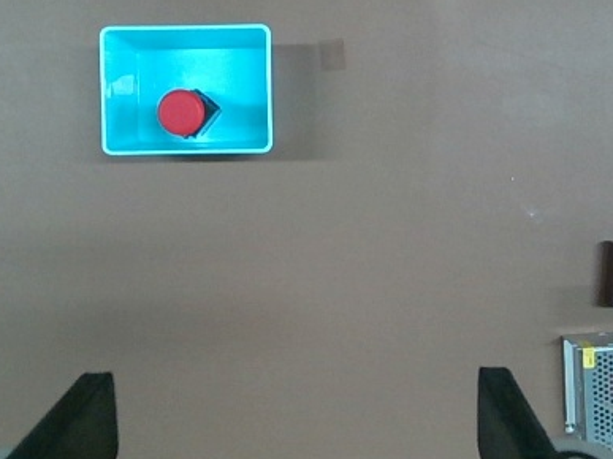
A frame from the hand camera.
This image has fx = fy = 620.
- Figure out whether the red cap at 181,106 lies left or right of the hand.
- It's left for the red cap at 181,106.
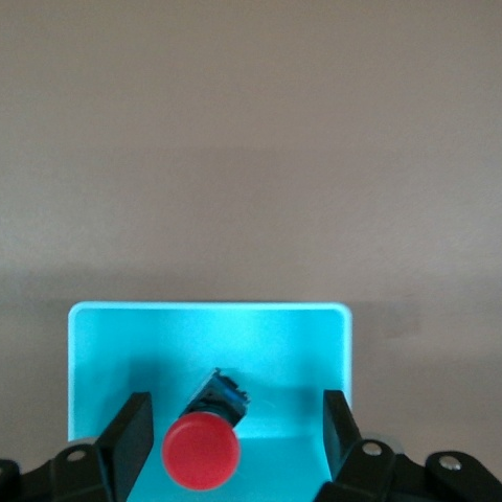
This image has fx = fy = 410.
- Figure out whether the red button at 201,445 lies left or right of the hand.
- It's left for the red button at 201,445.
